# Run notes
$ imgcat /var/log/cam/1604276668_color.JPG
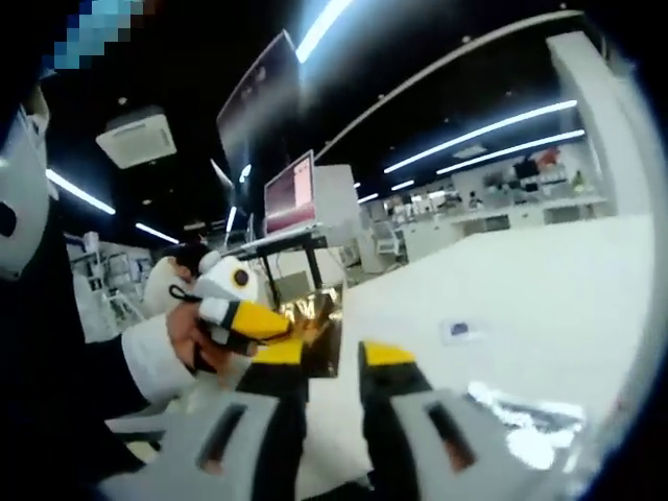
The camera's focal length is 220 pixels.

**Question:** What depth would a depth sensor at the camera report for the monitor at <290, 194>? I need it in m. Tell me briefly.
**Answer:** Depth: 0.74 m.

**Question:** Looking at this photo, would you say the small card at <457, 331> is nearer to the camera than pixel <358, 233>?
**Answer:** yes

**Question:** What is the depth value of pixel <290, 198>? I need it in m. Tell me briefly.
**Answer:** Roughly 0.74 m from the viewpoint.

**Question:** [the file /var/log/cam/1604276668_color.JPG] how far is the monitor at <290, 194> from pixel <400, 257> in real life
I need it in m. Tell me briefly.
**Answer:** They're about 2.86 m apart.

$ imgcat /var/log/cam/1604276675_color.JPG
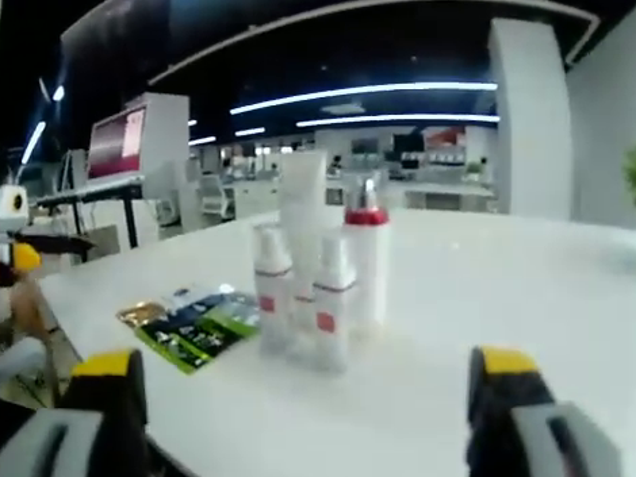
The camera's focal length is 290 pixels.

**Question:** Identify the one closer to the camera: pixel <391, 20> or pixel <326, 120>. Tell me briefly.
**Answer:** Pixel <391, 20> is closer to the camera.

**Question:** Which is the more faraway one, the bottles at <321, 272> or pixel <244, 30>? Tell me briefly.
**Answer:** It would be pixel <244, 30>.

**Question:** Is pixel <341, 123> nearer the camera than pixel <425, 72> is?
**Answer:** no

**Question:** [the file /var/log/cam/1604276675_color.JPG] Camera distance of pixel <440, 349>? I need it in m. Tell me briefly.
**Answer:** It's roughly 0.25 m from the lens.

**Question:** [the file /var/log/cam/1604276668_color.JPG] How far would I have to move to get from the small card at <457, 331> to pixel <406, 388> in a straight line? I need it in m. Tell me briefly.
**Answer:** Best guess: 0.21 m.

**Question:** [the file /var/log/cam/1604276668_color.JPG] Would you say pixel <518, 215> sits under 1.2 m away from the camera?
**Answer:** no

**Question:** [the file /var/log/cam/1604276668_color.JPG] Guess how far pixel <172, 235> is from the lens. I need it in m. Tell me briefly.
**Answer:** 4.70 m or so.

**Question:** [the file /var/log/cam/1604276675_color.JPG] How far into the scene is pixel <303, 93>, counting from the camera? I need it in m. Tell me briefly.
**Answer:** Pixel <303, 93> sits about 4.74 m away.

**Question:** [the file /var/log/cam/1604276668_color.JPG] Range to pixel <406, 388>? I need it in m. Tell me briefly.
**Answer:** Looks like 0.07 m.

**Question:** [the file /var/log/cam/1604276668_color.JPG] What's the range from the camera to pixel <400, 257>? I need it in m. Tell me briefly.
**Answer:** Maybe 3.32 m.

